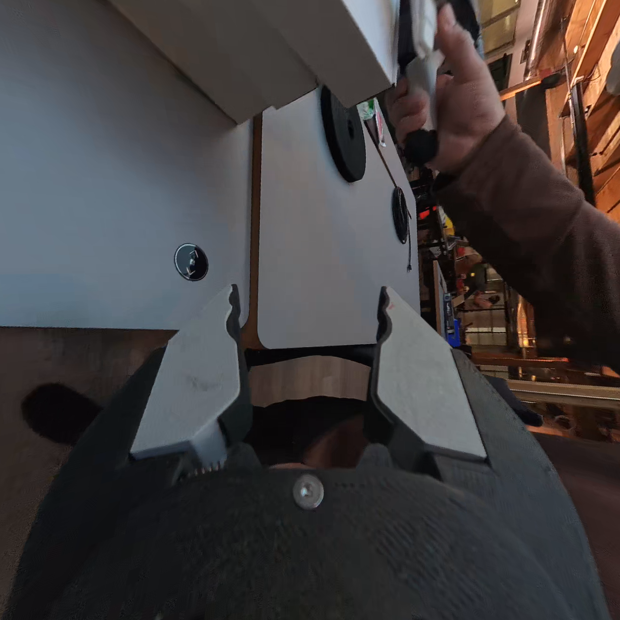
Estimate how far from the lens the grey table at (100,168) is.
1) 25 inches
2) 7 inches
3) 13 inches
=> 2
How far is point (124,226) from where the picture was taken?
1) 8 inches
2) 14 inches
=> 1
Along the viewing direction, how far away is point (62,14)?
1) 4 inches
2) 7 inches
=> 2
